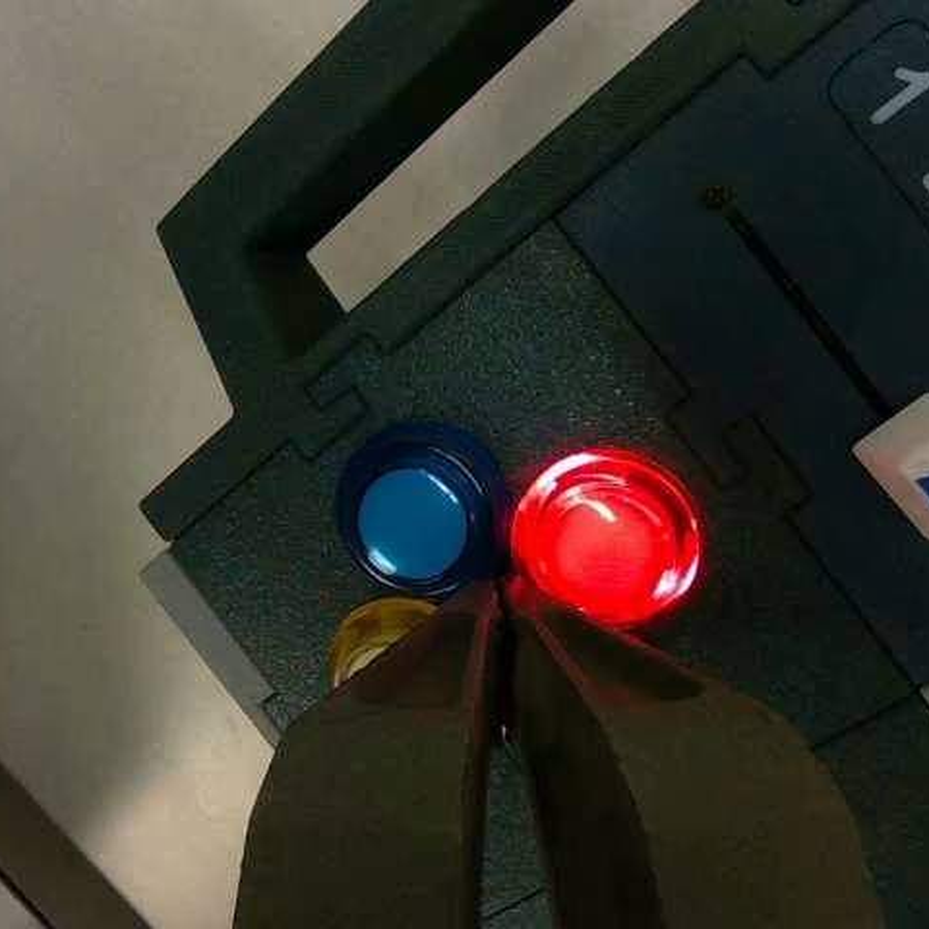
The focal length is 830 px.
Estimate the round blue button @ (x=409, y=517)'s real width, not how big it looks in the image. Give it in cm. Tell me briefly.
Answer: I'd estimate 1.9 cm.
